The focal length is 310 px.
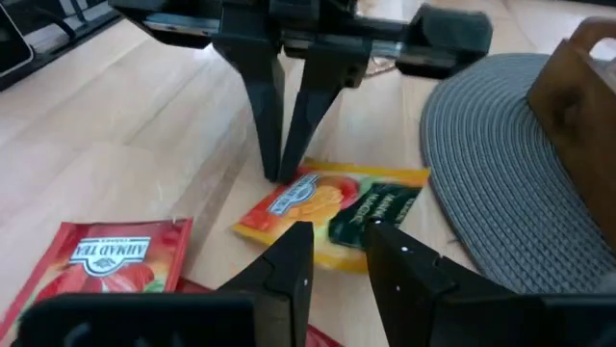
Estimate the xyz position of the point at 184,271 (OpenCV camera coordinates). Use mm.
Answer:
(-55, 42, 137)

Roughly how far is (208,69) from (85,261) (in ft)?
0.574

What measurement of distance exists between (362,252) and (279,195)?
0.061m

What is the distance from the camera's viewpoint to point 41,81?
8.92 inches

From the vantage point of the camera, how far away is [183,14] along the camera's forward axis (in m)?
0.159

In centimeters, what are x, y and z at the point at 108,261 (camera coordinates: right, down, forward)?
(-8.5, 3.7, 13.1)

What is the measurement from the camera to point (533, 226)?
0.552 feet

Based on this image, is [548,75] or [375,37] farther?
[548,75]

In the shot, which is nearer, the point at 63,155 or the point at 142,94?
the point at 63,155

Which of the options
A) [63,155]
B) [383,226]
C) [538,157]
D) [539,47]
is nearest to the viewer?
[383,226]

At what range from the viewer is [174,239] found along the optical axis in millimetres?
138

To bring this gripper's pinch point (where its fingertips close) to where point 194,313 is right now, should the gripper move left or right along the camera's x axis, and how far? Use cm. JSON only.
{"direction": "left", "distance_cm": 2.3}

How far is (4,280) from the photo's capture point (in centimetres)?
12.8

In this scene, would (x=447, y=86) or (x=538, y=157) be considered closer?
(x=538, y=157)

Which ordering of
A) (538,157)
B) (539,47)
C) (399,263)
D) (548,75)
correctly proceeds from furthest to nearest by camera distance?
(539,47) → (548,75) → (538,157) → (399,263)

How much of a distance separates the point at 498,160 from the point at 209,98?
0.204 m

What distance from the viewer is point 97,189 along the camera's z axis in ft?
0.537

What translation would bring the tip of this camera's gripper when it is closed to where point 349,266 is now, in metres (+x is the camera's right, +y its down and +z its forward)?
(0.005, 0.016, 0.009)

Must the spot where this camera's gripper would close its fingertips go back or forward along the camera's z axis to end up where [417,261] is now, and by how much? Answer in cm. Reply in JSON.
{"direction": "back", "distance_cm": 3.7}

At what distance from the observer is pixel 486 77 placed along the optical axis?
283 millimetres

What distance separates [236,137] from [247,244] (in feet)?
0.262

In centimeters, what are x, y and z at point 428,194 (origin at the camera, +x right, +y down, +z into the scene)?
(6.9, 1.1, 18.1)

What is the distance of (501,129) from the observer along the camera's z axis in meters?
0.229

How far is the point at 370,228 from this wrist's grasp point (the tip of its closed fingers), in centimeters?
1.3

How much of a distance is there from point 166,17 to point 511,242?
0.212m

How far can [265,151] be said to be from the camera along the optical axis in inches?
6.55

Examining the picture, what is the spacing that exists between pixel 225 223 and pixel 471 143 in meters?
0.171
